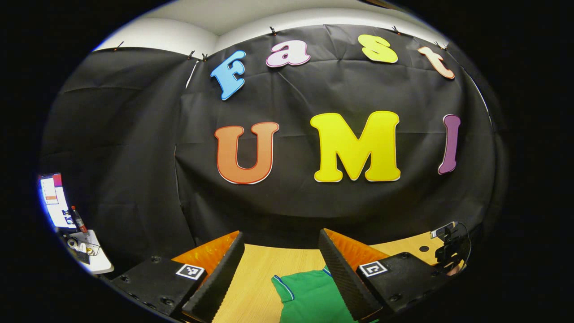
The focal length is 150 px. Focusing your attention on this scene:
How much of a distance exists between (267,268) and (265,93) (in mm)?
783

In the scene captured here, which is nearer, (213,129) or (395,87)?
(395,87)

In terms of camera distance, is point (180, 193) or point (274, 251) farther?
point (180, 193)

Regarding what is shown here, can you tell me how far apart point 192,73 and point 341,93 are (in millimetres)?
909

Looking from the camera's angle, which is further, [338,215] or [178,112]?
[178,112]

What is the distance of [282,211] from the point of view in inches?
19.72

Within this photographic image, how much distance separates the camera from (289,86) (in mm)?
500

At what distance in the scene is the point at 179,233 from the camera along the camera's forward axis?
54.6 centimetres

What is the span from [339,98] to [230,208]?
2.153 ft

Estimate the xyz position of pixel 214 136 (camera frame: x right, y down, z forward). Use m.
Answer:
(-0.332, -0.146, 0.595)

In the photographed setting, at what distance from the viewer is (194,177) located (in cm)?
59.7

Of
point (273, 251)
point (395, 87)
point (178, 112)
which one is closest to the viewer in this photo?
point (395, 87)

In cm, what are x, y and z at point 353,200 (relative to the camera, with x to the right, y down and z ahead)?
(23.1, 14.3, 44.0)

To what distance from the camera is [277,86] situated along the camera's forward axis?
518mm

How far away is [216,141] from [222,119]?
123mm

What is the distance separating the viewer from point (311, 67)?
456 millimetres

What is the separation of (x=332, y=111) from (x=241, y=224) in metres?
0.627

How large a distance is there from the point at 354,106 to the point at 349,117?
5.2cm

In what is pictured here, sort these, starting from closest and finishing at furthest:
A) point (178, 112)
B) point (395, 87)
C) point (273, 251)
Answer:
point (395, 87) < point (273, 251) < point (178, 112)

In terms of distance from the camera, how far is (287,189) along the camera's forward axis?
0.494m

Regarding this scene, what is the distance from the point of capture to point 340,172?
44.7 centimetres

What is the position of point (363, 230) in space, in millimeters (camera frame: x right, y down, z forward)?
(302, 297, 452)

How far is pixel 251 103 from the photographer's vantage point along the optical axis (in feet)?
1.821
